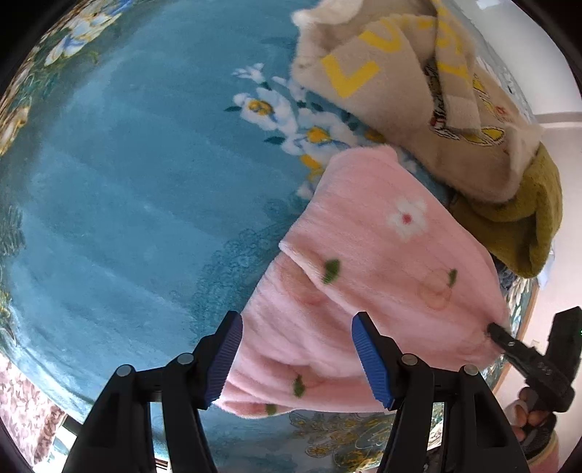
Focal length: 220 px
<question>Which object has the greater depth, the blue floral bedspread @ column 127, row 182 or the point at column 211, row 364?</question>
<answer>the blue floral bedspread @ column 127, row 182</answer>
